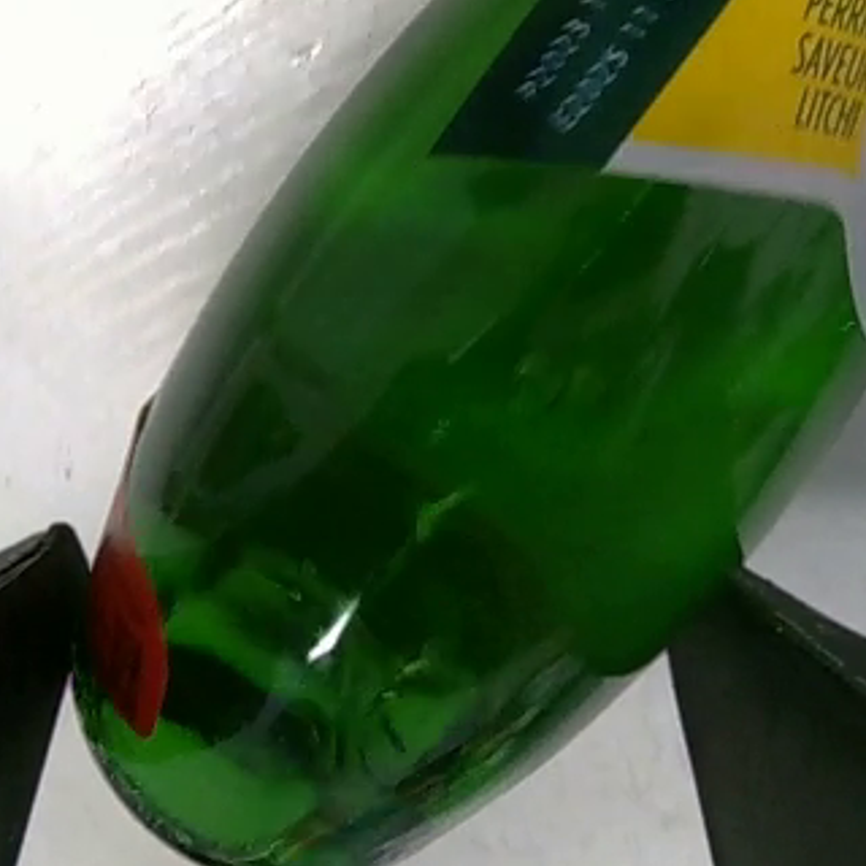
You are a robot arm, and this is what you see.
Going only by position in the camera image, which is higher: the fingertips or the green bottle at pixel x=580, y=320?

the green bottle at pixel x=580, y=320

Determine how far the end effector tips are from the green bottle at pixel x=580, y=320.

6.8 centimeters

